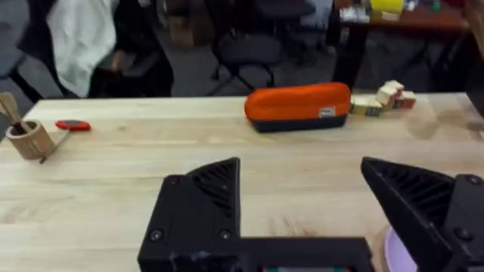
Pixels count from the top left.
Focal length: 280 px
the pouch located at column 298, row 106 - width ... 90 millimeters
the pouch located at column 298, row 106 tip-to-tip length ... 226 millimeters
farther of the cup located at column 31, row 140 and the plate located at column 393, row 253 ... the cup
camera depth of the pouch located at column 298, row 106 ... 583 millimeters
